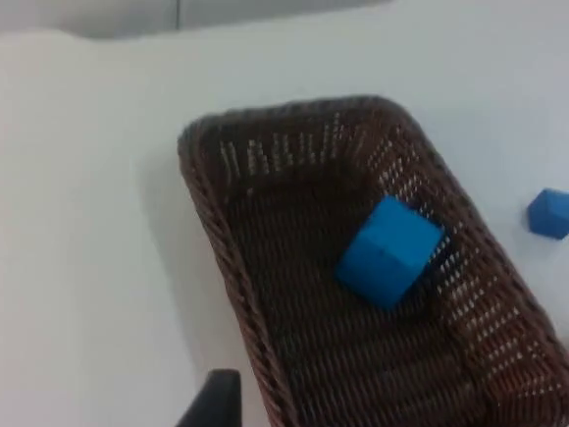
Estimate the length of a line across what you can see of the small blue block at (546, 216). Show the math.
Actual size ≈ 4.2 cm
Opposite edges: (546, 188), (546, 237)
Apparent size = 237 - 188 = 49 px
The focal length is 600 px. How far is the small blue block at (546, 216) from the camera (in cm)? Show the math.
Distance from the camera = focal length × actual size / apparent size = 600 × 4.2 / 49 = 51.4 cm
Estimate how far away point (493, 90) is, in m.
0.651
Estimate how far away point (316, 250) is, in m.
0.466
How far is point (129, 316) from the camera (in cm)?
41.8
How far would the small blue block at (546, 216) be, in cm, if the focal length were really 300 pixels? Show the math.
Distance from the camera = focal length × actual size / apparent size = 300 × 4.2 / 49 = 25.7 cm
